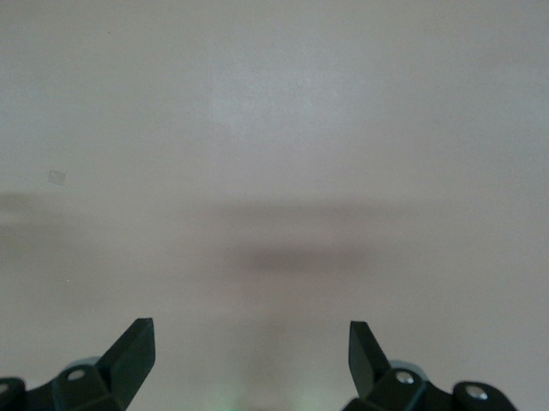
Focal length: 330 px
Find the distance between the spot at column 221, row 307 and the camera.
[A] 126.3 cm [B] 61.5 cm
[B] 61.5 cm
How far is the spot at column 212, row 162 away from the spot at column 221, row 307?
[A] 41.2 cm [B] 26.8 cm
[B] 26.8 cm
Estimate depth: the spot at column 376, row 319.
[A] 60.8 cm [B] 38.1 cm [C] 23.8 cm
[A] 60.8 cm
Q: distance between the spot at column 176, row 89 and the spot at column 125, row 184?
[A] 18.6 cm [B] 32.9 cm
[A] 18.6 cm
So how far away from us is the spot at column 125, row 184 in this picture?
[A] 57.6 cm [B] 151.0 cm [C] 93.3 cm
[A] 57.6 cm
Guess how far the spot at column 318, row 310 is from the lens.
[A] 43.3 cm [B] 60.9 cm [C] 120.4 cm [D] 85.6 cm
[B] 60.9 cm
